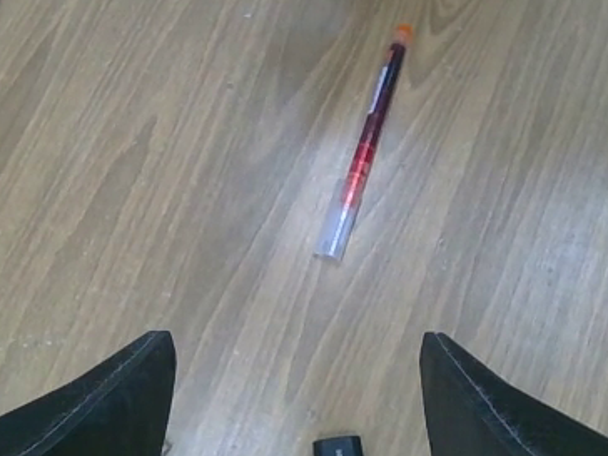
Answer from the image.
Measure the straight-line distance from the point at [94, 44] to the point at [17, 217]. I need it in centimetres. I get 11.2 cm.
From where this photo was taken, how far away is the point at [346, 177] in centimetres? Around 36.1 cm.
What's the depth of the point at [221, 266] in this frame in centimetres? Depth: 35.5 cm.
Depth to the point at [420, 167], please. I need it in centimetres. I'd estimate 36.4 cm.
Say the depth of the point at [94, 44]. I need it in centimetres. The point at [94, 44] sits about 39.4 cm away.
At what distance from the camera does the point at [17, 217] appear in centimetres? Somewhere near 36.8 cm.
